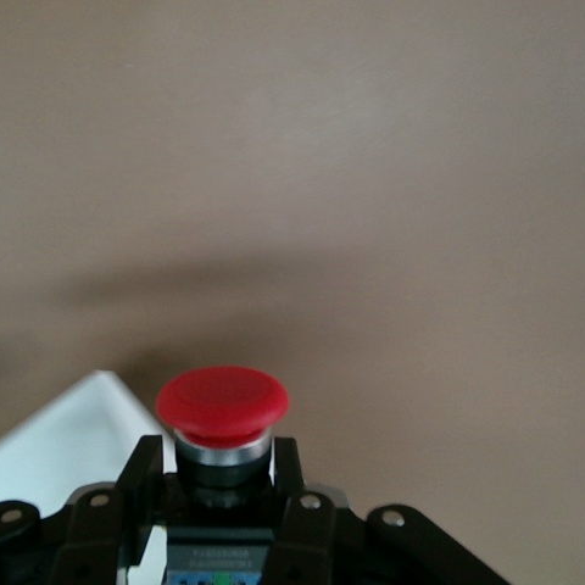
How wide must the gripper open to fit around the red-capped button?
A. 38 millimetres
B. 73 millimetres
A.
